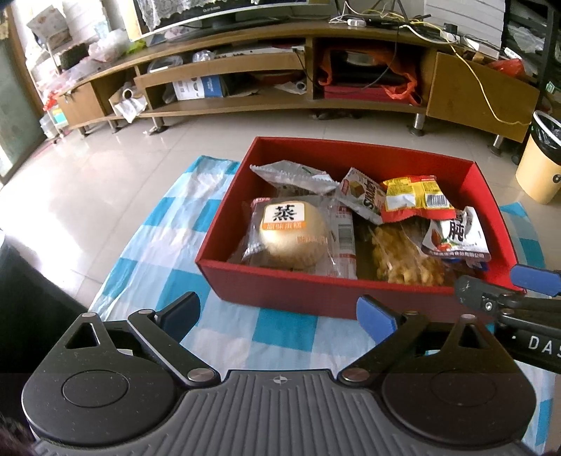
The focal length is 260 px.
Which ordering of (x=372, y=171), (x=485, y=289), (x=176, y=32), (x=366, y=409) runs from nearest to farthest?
(x=366, y=409) < (x=485, y=289) < (x=372, y=171) < (x=176, y=32)

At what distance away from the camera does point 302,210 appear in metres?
0.217

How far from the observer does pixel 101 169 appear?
3.211ft

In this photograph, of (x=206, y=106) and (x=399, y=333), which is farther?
(x=206, y=106)

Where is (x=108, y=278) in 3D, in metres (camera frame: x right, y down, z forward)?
(-0.217, 0.051, 0.279)

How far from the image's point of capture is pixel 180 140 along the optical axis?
98.1 centimetres

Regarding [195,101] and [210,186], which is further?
[195,101]

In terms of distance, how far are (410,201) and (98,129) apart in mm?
1788

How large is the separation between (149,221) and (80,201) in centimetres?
86.3

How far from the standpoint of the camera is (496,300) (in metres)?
0.107

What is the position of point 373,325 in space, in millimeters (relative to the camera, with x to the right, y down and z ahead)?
(45, 42, 117)

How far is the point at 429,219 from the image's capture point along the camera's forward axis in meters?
0.225

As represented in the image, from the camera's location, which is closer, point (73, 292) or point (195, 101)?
point (73, 292)

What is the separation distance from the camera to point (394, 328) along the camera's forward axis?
0.096 metres

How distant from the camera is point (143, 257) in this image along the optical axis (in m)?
0.291

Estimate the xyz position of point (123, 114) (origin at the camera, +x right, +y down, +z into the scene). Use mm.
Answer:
(-729, -579, 973)

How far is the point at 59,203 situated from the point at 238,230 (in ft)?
3.907

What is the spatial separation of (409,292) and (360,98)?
80.4cm

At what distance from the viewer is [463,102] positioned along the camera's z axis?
61.4 cm

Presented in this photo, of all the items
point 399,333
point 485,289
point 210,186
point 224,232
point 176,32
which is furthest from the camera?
point 176,32

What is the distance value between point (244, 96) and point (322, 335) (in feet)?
3.063

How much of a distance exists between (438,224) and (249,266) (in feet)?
0.591

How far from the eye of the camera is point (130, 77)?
1047 millimetres
